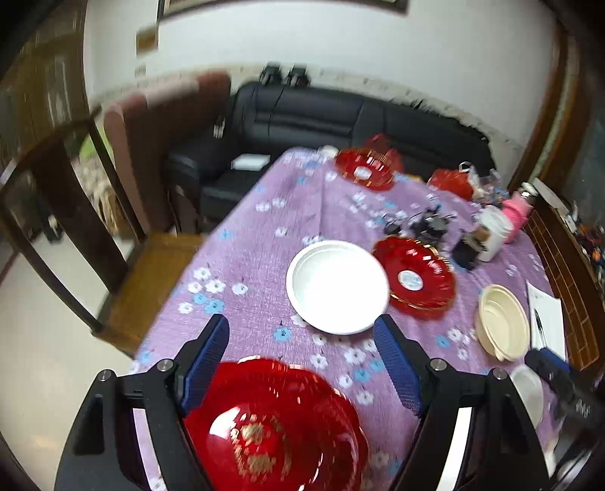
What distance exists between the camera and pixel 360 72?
1.157 m

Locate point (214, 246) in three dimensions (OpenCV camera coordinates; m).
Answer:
(-0.140, -0.013, 0.358)

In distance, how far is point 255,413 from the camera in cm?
21.0

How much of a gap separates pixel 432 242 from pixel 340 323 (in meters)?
0.277

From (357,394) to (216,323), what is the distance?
0.736ft

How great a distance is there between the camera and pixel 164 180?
3.653ft

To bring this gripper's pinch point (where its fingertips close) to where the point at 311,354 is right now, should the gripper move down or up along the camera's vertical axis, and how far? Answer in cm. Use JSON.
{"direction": "down", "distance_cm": 9.0}

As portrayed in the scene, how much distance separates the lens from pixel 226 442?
18.1 centimetres

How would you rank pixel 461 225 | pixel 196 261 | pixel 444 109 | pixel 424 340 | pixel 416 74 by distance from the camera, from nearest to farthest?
pixel 424 340 → pixel 196 261 → pixel 461 225 → pixel 416 74 → pixel 444 109

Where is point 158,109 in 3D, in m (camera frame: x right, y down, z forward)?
(-0.726, -0.736, 0.837)

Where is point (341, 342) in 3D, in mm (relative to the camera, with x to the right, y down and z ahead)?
(52, 115, 285)

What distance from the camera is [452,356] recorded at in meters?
0.274

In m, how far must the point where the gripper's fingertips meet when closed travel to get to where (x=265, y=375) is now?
0.126

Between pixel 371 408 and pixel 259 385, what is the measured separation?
0.453 ft

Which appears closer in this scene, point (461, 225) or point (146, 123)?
point (461, 225)

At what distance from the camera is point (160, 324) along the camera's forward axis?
0.260 metres

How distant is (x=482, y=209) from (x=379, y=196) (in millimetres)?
404

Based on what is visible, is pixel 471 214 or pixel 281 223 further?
pixel 471 214

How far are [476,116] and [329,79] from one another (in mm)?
1105

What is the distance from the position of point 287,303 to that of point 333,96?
53.98 inches

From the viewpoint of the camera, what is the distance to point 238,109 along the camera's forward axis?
1.256 metres

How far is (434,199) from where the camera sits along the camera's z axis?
1.778 ft

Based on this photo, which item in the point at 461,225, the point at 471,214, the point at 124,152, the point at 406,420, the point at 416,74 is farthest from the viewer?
the point at 416,74

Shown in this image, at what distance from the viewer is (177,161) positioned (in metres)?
1.036

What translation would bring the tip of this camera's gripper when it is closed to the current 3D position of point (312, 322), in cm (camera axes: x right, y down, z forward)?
(1.2, 4.3, 13.0)

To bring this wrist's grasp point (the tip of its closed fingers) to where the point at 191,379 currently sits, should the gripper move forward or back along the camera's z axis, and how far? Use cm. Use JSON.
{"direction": "back", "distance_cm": 6.6}

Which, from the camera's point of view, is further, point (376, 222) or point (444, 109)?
point (444, 109)
